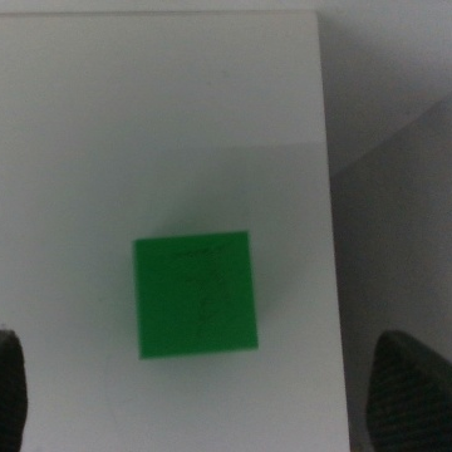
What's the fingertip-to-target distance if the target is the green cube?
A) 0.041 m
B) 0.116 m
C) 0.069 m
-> B
